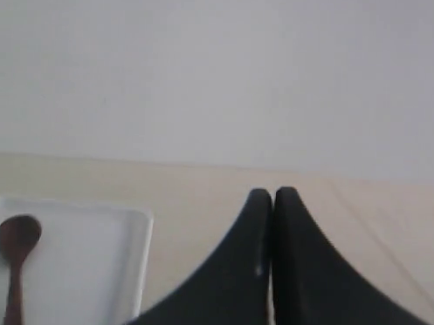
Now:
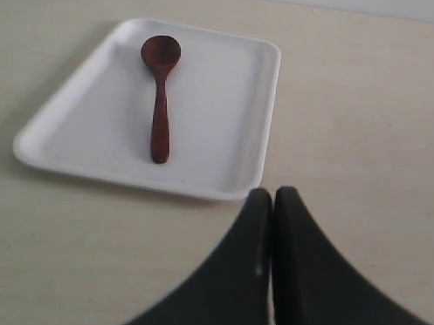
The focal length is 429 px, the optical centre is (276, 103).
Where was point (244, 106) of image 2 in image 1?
[111, 285]
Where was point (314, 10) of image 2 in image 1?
[188, 170]
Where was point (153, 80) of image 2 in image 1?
[6, 266]
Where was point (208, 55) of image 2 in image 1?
[73, 230]
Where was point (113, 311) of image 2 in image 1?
out of view
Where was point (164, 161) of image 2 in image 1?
out of view
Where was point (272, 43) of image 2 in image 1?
[145, 209]
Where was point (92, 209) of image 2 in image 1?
out of view
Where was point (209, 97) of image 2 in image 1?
[71, 279]
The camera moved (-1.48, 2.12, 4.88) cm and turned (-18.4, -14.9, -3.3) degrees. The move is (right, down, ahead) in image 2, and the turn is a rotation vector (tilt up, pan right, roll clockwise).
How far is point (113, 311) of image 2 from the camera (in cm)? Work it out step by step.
In image 1: out of view, so can't triangulate
Estimated depth ~ 25.9 cm
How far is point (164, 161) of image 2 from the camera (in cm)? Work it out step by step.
In image 1: out of view, so can't triangulate
Estimated depth ~ 35.9 cm
